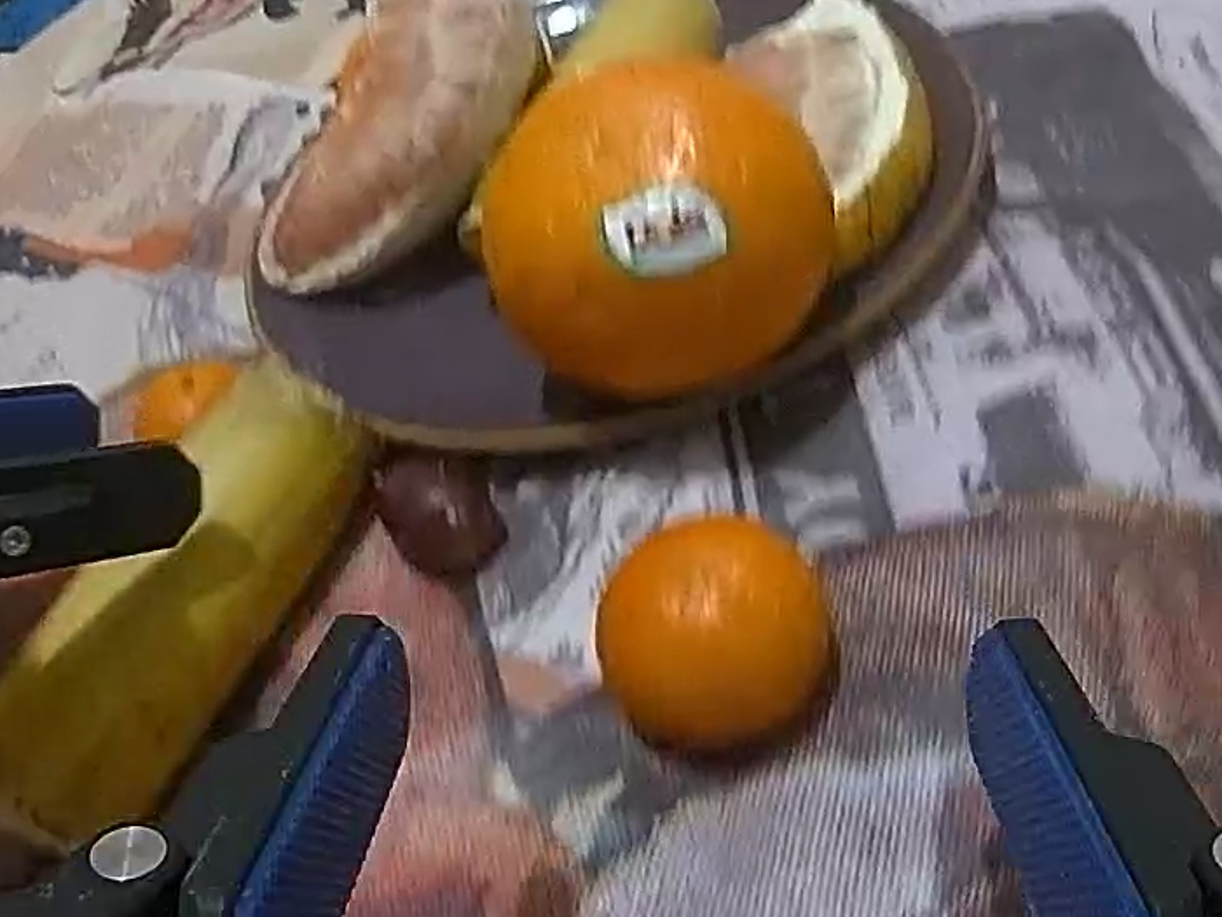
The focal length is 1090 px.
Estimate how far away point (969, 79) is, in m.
0.26
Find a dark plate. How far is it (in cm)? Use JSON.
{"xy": [416, 350], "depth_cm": 25.6}
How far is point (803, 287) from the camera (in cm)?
19.4
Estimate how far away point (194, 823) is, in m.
0.08
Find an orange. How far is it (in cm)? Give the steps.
Position in the image: (716, 610)
Endpoints: (600, 662), (827, 606)
Span in the image = sqrt((827 - 600)^2 + (662 - 606)^2) = 234 px
Real span ≈ 3.6 cm
Distance = focal length * real span / span in the image = 1090 * 3.6 / 234 = 16.8 cm
